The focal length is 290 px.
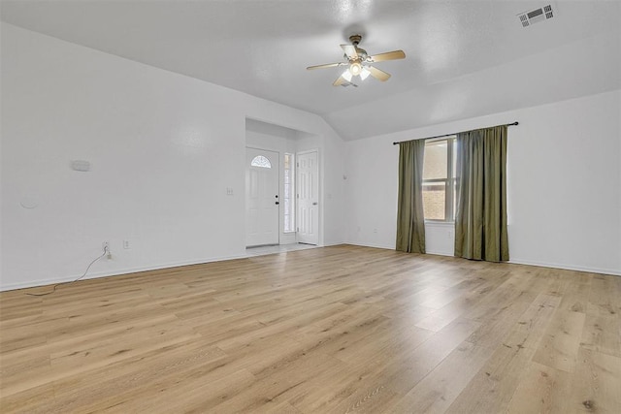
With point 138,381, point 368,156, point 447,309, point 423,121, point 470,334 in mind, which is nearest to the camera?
point 138,381

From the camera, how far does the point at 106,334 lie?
205 cm

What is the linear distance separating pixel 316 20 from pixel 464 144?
3.61m

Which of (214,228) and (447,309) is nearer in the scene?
(447,309)

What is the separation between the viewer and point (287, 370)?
160 cm

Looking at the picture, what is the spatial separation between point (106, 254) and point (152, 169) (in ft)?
4.19

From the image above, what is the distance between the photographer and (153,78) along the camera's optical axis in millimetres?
4102

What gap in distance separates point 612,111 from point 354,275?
422cm

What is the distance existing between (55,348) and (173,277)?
1792mm

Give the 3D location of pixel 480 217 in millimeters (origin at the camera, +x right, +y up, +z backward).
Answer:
(2928, -184, -4941)

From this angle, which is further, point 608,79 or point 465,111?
point 465,111

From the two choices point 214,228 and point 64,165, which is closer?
point 64,165

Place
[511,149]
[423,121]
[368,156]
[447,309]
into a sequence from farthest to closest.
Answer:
1. [368,156]
2. [423,121]
3. [511,149]
4. [447,309]

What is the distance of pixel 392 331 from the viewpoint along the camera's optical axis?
2.12 meters

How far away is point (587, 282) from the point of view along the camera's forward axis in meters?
3.51

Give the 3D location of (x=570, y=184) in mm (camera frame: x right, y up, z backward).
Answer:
(3824, 329, -4234)

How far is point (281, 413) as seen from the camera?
4.13 ft

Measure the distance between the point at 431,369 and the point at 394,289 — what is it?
5.23ft

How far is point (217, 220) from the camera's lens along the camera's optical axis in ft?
15.7

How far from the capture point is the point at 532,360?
68.0 inches

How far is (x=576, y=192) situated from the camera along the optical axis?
13.7 ft

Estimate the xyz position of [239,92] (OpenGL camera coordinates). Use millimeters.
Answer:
(-1236, 1984, -4980)

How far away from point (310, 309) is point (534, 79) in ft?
14.6
